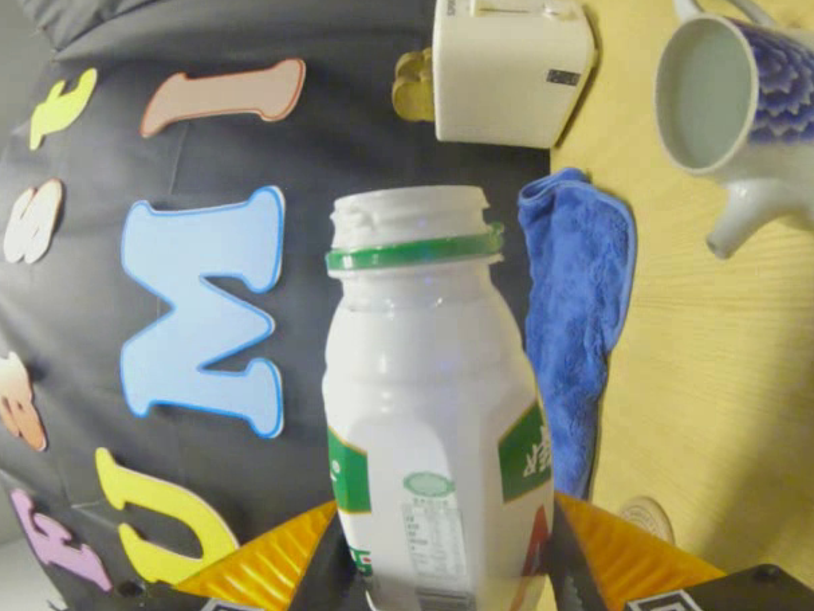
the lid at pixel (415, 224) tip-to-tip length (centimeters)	3.1
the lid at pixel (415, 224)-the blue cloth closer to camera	lid
